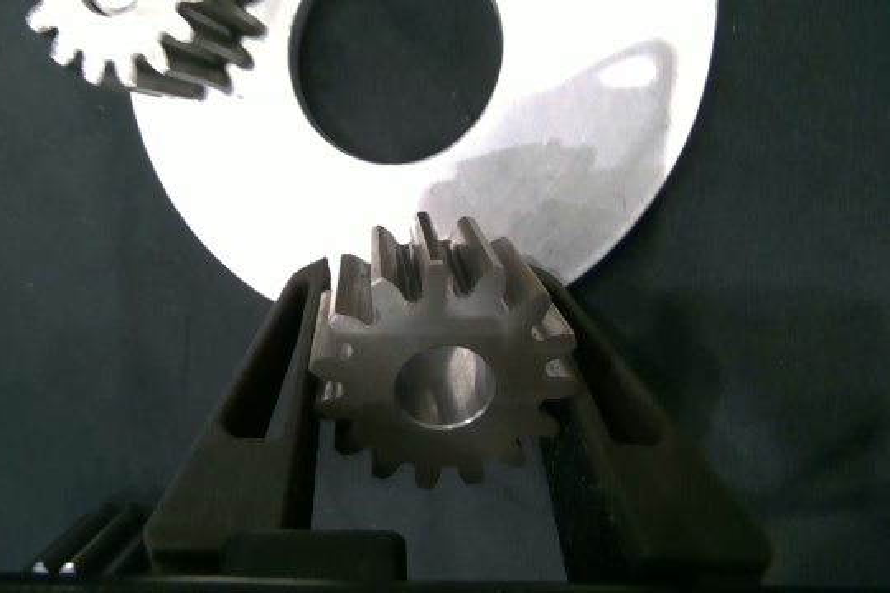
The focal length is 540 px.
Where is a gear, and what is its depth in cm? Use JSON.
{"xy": [444, 336], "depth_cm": 8.2}
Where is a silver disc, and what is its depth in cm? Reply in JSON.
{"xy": [557, 167], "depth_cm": 12.7}
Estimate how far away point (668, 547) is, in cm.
6.4
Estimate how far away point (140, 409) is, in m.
0.171
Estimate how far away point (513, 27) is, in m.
0.121
